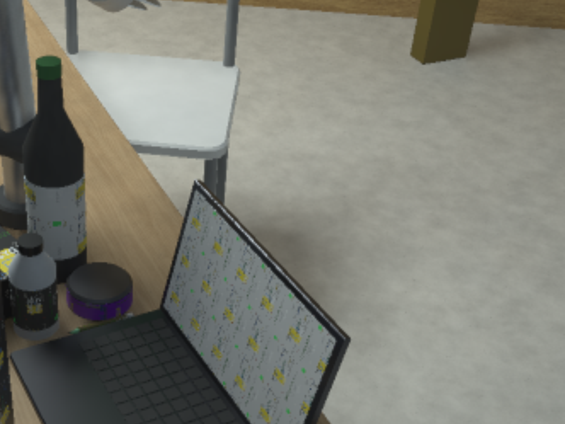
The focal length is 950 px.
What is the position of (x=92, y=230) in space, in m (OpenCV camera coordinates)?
(-0.269, 0.026, 1.322)

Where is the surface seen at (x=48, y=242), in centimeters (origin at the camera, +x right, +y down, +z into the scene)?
(-29.7, 3.8, 117.8)

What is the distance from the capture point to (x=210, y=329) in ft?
3.554

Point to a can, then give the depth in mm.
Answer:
(99, 292), 1157 mm

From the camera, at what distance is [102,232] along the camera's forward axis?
4.335 ft

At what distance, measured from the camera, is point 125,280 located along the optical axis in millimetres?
1182

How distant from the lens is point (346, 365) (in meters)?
2.121

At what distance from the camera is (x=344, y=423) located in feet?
6.477

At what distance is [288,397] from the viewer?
967 mm

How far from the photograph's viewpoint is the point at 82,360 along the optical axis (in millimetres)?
1086

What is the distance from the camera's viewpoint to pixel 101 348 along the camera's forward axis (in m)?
1.105
